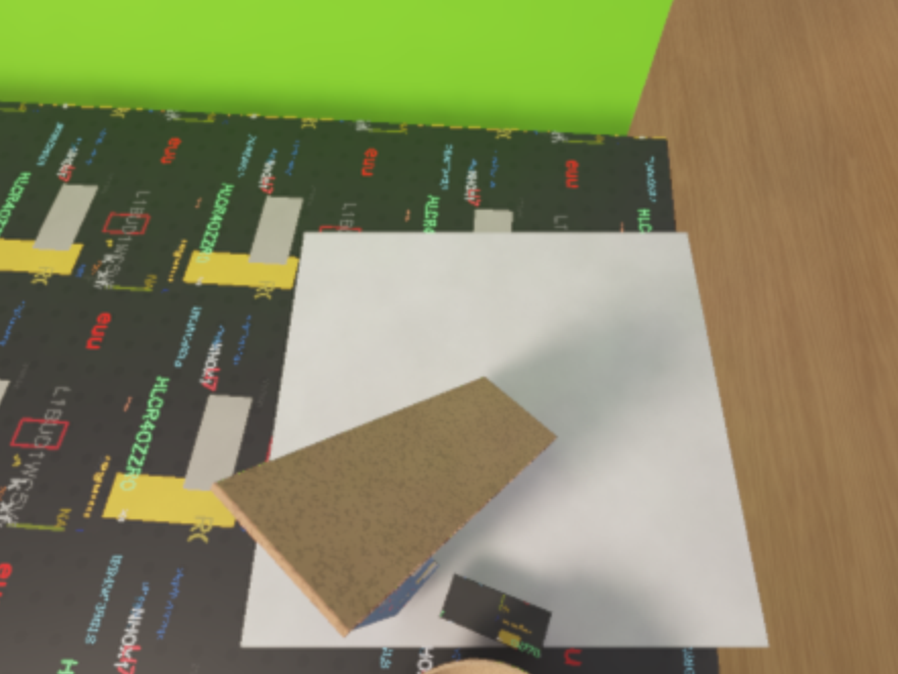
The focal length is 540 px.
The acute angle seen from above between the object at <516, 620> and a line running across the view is 21 degrees.
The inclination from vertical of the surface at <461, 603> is 90 degrees.
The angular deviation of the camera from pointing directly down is 25 degrees.
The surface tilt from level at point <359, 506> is 51 degrees.
